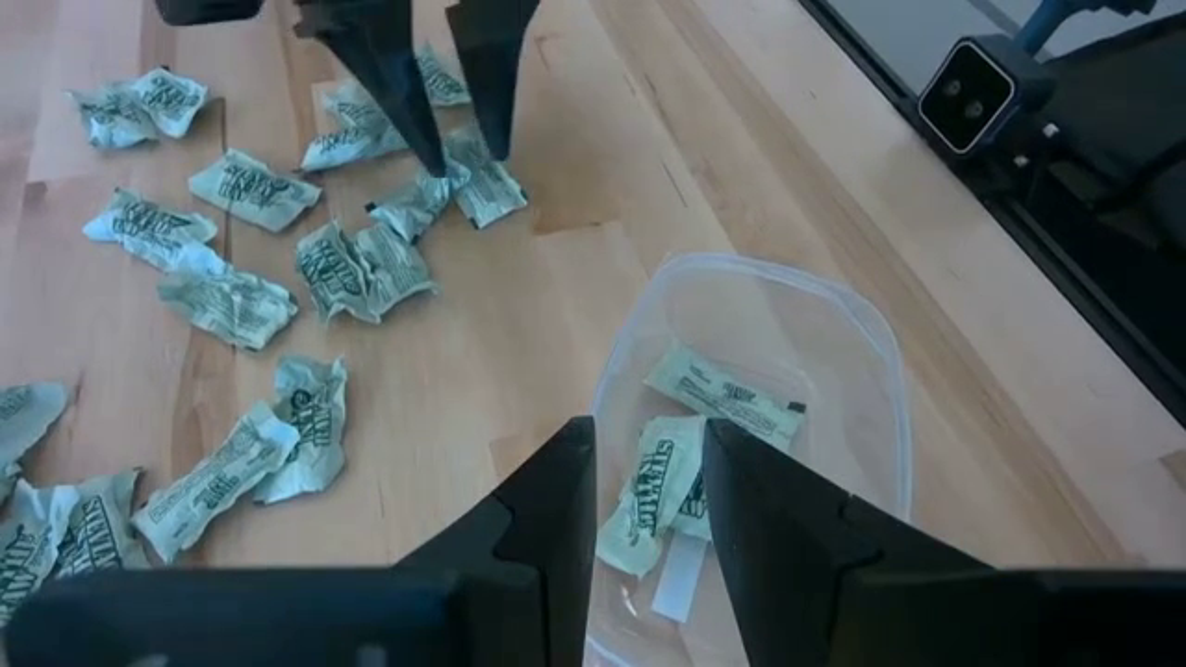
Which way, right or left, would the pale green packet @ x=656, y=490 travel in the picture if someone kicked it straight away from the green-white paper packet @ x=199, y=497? right
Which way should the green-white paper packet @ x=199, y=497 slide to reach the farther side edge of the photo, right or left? right
